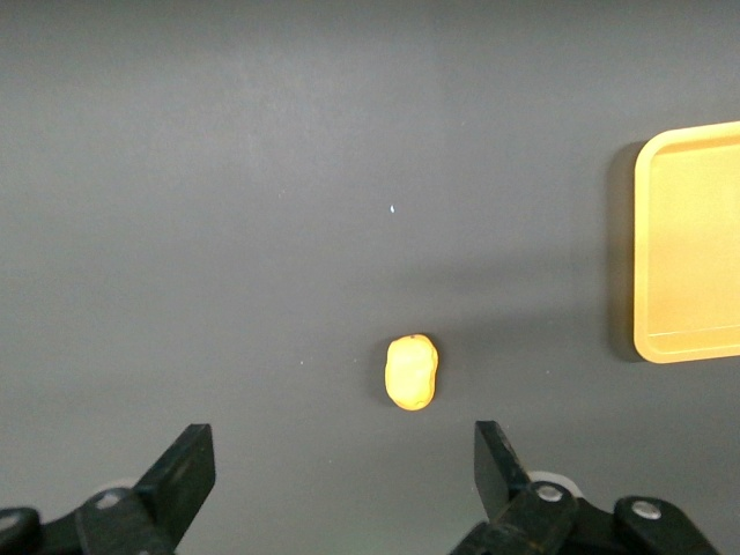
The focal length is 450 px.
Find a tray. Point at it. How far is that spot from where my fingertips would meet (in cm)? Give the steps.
Where the fingertips would meet: at (345, 451), depth: about 16.4 cm
Tray: at (687, 168), depth: about 48.1 cm
Forward = object depth - fingertip depth = 48.1 - 16.4 = 31.7 cm
Right of the fingertips: about 35.0 cm
Down from the fingertips: about -18.6 cm
Straight-line distance = sqrt(forward^2 + right^2 + down^2) = sqrt(31.7^2 + 35.0^2 + (-18.6)^2) = 50.8 cm
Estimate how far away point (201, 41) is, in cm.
46.9
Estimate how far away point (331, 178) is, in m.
0.498
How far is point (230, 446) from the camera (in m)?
0.573
